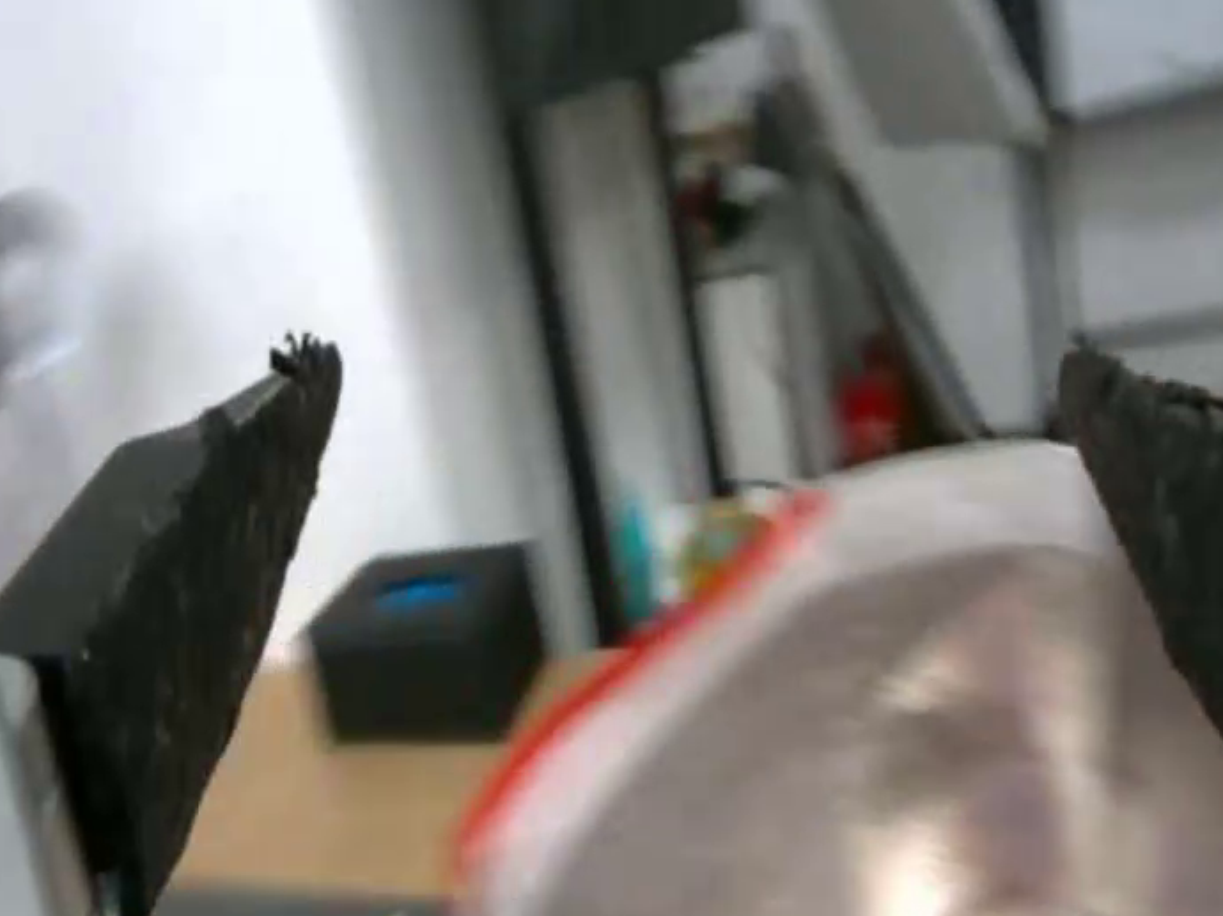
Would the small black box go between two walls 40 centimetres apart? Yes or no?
yes
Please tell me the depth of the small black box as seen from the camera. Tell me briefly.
75.8 centimetres, roughly.
